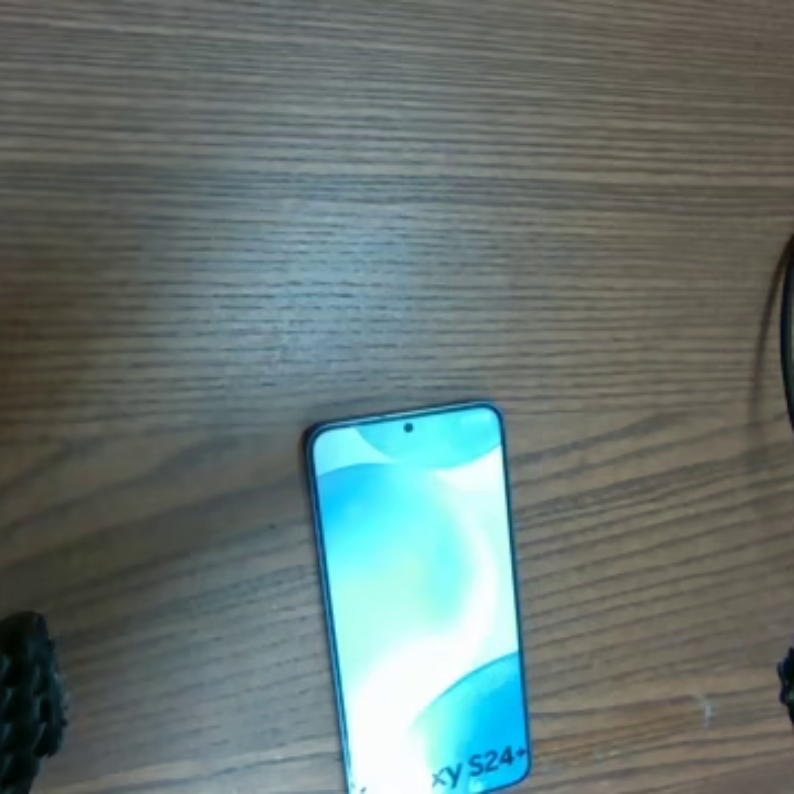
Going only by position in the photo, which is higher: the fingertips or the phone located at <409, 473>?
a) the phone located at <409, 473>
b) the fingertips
a
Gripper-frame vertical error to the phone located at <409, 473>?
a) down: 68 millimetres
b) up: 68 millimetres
a
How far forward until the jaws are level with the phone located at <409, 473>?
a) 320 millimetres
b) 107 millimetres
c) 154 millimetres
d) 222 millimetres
c
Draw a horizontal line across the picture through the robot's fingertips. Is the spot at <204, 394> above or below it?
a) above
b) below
a
